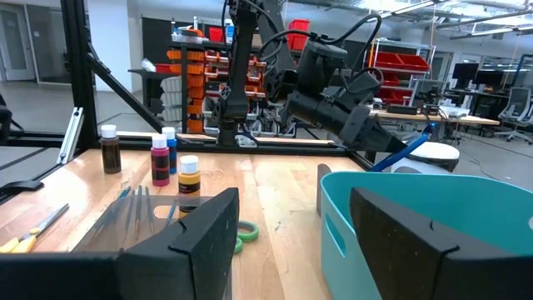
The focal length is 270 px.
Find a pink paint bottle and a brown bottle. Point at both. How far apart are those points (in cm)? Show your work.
Pink paint bottle: pixel (160, 149), depth ≈ 51.7 cm
Brown bottle: pixel (110, 138), depth ≈ 54.3 cm
Offset across the image ≈ 11.5 cm
Depth offset = 54.3 - 51.7 = 2.6 cm
Total distance = √(offset across the image² + depth offset²) = √(11.5² + 2.6²) = 11.8 cm
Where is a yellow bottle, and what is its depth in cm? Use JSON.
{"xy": [189, 176], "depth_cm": 42.7}
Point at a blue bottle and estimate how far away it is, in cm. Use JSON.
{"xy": [169, 132], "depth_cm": 56.5}
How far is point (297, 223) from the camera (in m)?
0.443
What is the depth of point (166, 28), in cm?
461.8
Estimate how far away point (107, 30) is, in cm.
477.8
